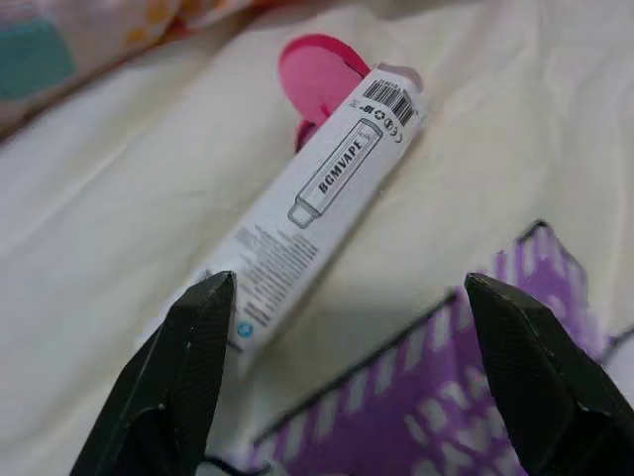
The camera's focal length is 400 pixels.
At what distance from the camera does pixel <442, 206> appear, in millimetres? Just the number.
147
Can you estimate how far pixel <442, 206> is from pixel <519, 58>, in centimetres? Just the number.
11.5
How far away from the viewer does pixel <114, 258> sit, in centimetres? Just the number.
13.4
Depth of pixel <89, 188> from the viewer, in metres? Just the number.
0.143
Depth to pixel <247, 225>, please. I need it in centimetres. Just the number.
12.5
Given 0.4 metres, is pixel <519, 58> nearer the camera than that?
yes
